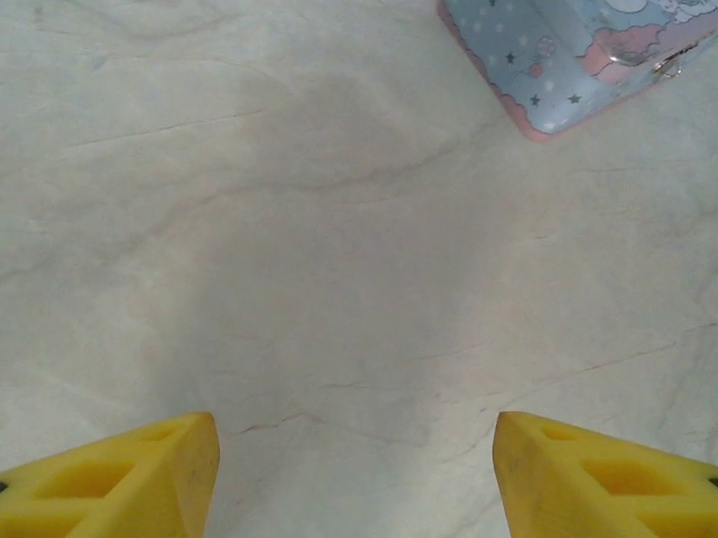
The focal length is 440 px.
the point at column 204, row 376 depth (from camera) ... 20.0 centimetres
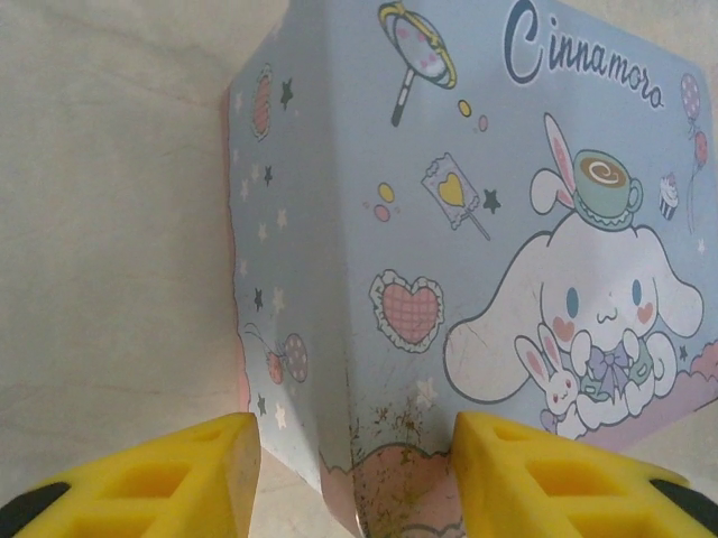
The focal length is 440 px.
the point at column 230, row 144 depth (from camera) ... 13.3 centimetres
